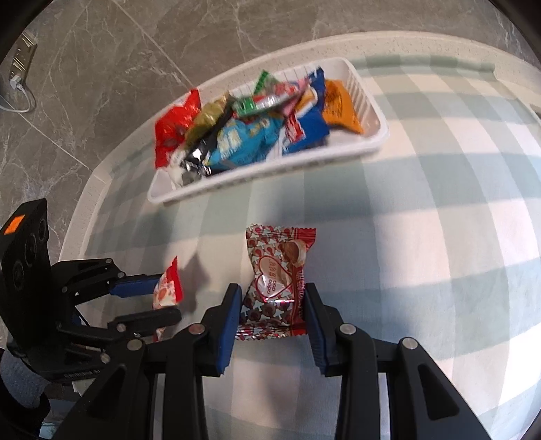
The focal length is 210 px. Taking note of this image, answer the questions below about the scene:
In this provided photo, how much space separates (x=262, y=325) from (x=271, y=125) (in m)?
0.186

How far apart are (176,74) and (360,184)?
1.092 feet

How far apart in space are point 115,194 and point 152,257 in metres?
0.299

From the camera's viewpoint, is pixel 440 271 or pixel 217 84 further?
pixel 217 84

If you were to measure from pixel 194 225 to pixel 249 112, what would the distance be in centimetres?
12.8

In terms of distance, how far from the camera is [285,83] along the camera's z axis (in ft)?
0.593

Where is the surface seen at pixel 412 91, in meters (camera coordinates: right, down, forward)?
(0.170, -0.160, 0.181)

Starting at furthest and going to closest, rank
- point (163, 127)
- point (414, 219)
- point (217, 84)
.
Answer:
point (217, 84) > point (163, 127) > point (414, 219)

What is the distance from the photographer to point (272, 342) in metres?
0.133

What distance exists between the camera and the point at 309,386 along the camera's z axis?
10.8 centimetres

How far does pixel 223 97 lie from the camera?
0.226m

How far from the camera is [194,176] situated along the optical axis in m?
0.223

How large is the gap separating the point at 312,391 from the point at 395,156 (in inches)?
7.68

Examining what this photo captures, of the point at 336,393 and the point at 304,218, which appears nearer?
the point at 336,393

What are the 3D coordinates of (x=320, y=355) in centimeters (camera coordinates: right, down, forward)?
(2.0, 5.2, 6.9)

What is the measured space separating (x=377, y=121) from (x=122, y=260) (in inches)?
14.26

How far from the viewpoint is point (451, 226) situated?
113 millimetres

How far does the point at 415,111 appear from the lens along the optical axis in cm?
16.7

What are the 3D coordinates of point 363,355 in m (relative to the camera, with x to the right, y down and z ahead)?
(0.033, 0.047, 0.059)

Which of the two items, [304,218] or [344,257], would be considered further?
[304,218]

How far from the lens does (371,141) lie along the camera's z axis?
13.8 cm

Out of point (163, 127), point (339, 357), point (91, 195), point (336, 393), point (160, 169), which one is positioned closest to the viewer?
point (339, 357)

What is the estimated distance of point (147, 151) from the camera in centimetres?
40.7
